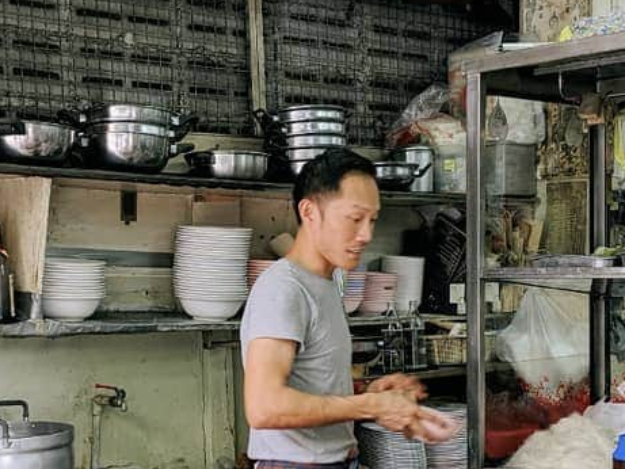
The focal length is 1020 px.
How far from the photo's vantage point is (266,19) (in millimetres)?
4859

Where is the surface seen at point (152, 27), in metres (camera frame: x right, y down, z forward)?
(-0.70, -0.89, 4.46)

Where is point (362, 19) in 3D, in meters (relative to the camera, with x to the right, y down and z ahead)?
(0.24, -1.07, 5.26)

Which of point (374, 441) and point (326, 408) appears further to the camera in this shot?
point (374, 441)

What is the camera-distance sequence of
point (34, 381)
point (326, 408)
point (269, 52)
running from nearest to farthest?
point (326, 408) → point (34, 381) → point (269, 52)

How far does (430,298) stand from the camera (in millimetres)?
5224

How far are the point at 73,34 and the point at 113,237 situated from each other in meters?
0.86

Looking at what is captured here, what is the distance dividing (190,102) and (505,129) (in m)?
1.61

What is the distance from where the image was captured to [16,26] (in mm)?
4026

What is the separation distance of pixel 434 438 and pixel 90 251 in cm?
187

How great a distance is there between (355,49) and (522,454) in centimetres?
227

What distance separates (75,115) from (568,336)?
2.48 meters

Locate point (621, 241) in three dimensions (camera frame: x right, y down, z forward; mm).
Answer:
(1464, 42, 5013)

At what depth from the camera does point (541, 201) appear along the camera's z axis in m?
5.26

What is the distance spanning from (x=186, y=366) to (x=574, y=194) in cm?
208

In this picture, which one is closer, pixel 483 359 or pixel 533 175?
pixel 483 359

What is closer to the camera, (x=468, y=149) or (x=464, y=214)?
(x=468, y=149)

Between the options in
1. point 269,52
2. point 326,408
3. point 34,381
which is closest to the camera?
point 326,408

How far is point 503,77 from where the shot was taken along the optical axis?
4343mm

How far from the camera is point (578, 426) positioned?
4.00m

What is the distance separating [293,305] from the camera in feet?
10.1

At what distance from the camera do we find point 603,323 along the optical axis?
4.88 metres

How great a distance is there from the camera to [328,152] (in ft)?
10.9
